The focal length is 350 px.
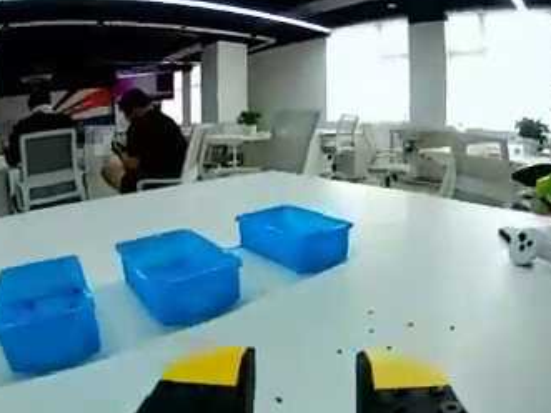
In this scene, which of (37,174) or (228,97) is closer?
(37,174)

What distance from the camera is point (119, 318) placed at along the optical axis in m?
0.373

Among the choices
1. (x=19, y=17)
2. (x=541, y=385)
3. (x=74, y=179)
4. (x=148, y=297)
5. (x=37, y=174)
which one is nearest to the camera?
(x=541, y=385)

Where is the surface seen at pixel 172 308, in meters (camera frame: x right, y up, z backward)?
(-0.114, -0.113, -0.365)

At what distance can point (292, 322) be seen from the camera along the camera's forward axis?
37.4 cm

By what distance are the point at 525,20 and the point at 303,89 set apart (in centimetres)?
359.3

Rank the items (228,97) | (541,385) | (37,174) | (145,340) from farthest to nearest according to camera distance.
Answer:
(228,97), (37,174), (145,340), (541,385)

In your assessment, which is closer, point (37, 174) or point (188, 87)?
point (37, 174)

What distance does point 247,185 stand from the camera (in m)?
1.131

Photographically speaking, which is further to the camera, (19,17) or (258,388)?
(19,17)

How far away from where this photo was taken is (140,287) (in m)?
0.400

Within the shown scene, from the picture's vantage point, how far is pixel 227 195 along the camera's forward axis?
99.3 centimetres

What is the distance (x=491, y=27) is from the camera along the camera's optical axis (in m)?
3.640

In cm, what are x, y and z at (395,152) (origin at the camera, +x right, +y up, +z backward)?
(164.6, 73.8, -460.5)

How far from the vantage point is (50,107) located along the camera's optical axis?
2.157 m

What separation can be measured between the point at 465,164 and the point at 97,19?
15.730ft

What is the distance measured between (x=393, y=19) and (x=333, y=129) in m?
1.932

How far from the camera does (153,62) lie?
5425mm

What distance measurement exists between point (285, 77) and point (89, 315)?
5.775 metres

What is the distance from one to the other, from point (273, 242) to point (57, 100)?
5.422 m

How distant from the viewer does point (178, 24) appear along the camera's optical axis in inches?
182.26

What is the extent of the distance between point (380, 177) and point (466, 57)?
6.988 feet

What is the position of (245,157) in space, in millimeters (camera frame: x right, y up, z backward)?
(-379, 614, -4396)
